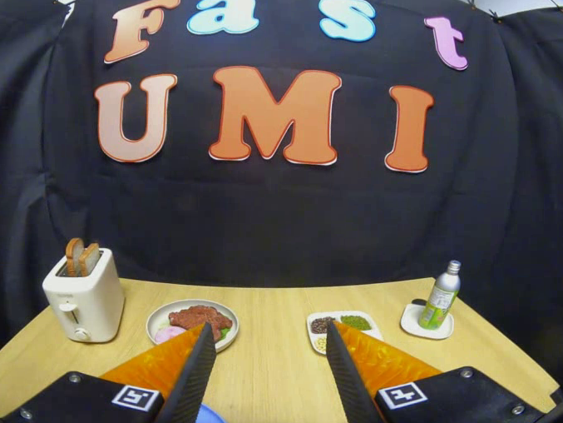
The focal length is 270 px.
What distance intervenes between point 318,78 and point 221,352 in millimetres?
801

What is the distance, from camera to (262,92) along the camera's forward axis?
2.242 ft

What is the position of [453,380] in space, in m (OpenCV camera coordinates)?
(0.061, 0.067, 0.062)

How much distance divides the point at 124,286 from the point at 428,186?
0.982m

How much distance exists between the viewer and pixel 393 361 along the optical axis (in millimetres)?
93

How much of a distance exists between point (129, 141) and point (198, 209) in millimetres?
330

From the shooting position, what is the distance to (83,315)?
38.1cm

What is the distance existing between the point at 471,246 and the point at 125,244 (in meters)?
1.223

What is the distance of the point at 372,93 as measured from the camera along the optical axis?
687mm

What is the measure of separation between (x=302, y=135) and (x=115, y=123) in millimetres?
579

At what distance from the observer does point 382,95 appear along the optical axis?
2.258ft

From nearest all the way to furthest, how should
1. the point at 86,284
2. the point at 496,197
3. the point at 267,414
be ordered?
the point at 267,414 → the point at 86,284 → the point at 496,197

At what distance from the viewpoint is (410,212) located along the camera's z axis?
79.2 centimetres

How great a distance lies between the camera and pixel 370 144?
73.1cm

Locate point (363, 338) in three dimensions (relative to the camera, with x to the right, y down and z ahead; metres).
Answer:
(0.042, 0.073, 0.120)

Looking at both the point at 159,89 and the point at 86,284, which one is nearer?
the point at 86,284

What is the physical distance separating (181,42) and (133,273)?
90.1cm

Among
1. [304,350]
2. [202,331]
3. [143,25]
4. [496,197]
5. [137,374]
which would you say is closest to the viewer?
[137,374]

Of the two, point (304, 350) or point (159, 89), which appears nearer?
point (304, 350)

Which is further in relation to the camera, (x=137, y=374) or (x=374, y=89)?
(x=374, y=89)

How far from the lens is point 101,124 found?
2.272 feet

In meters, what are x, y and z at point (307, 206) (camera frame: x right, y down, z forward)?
(0.074, -0.018, 0.780)

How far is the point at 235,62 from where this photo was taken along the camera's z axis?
65.6 centimetres
